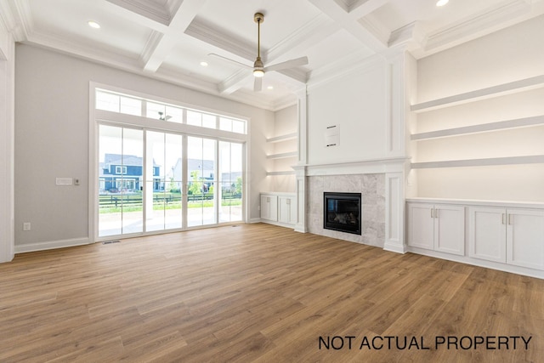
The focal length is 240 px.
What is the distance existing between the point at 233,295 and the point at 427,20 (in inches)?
185

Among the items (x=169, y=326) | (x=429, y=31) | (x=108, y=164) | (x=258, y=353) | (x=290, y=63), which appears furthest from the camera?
(x=108, y=164)

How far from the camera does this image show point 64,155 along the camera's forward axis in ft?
13.7

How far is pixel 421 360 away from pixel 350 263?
1843 mm

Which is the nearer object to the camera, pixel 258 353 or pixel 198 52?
pixel 258 353

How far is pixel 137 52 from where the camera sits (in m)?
4.53

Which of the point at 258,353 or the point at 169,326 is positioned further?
the point at 169,326

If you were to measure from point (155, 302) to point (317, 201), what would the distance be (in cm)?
388

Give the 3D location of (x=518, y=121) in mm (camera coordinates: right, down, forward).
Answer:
(3267, -798, 3111)

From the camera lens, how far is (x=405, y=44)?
3.81 metres

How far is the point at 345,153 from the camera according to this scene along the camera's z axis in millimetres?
4816

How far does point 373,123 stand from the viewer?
4375mm

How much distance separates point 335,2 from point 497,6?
2.36 metres

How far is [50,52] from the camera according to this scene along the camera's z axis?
4.07m

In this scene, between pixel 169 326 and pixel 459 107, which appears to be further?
pixel 459 107

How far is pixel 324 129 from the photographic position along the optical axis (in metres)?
5.22

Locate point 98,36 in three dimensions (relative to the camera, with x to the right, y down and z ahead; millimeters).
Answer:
(-2980, -2477, 4031)

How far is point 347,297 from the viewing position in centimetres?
234

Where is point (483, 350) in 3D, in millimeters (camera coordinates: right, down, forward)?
(1451, 1162, 1615)

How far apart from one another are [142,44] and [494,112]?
6.00 metres

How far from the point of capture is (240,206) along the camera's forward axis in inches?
266

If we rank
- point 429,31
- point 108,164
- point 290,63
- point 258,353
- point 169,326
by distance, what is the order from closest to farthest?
point 258,353 < point 169,326 < point 290,63 < point 429,31 < point 108,164

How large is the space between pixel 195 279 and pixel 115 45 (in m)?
4.40
